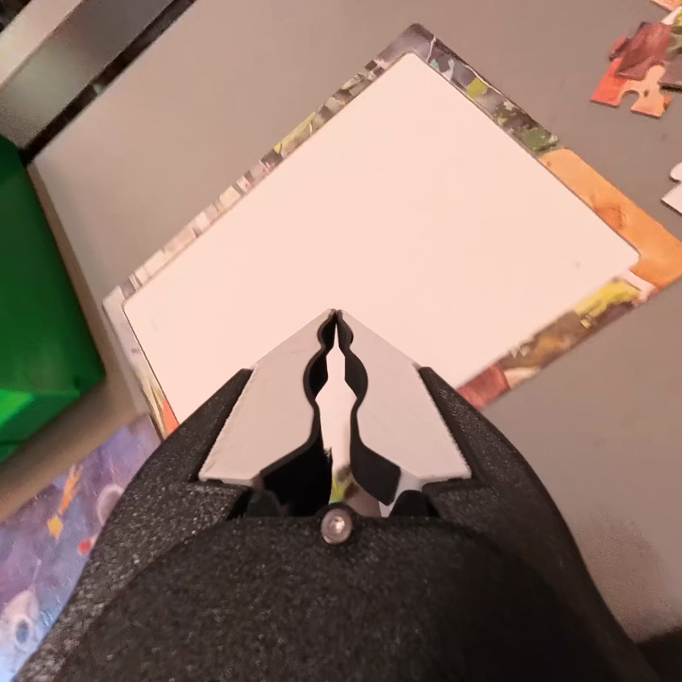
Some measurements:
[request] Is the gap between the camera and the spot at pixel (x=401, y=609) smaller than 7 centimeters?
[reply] Yes.
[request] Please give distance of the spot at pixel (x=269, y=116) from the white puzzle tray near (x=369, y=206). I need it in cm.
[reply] Approx. 11 centimeters.
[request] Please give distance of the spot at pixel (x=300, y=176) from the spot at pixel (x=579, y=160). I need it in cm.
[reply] Approx. 16 centimeters.
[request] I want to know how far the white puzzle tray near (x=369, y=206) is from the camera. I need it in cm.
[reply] Approx. 18 centimeters.
